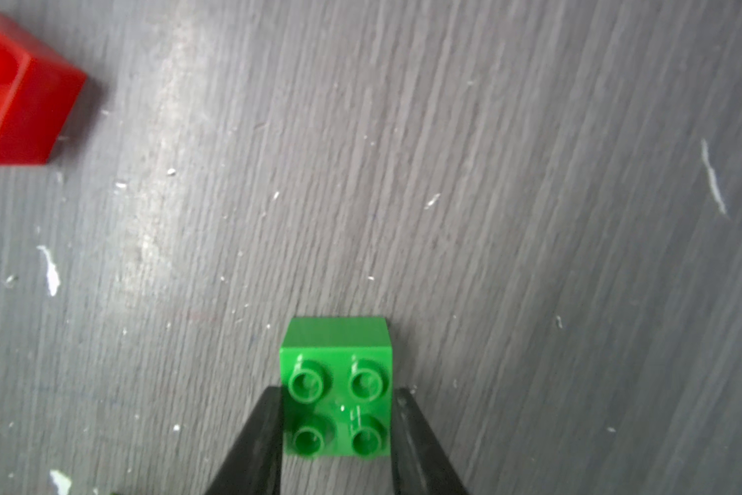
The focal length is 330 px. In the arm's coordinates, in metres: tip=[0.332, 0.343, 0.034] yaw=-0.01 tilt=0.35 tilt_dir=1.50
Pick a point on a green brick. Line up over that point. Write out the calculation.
Green brick: at (335, 352)
Spot straight below the gripper: (352, 403)
Offset right in the image ≈ -0.004 m
Offset up in the image ≈ 0.017 m
Image right, in the arm's axes = (cos(yaw), sin(yaw)) = (cos(-0.01), sin(-0.01)) = (1.000, -0.010)
Image up, in the arm's axes = (-sin(yaw), cos(yaw)) = (0.010, 1.000)
Move = offset right × image right + offset up × image up = -0.004 × (1.000, -0.010) + 0.017 × (0.010, 1.000) = (-0.004, 0.017) m
New position = tip + move = (0.332, 0.343) + (-0.004, 0.017) = (0.328, 0.360) m
Distance to move = √((-0.004)² + 0.017²) = 0.017 m
Lined up to begin with (within 0.02 m)? 0.017 < 0.02, so yes
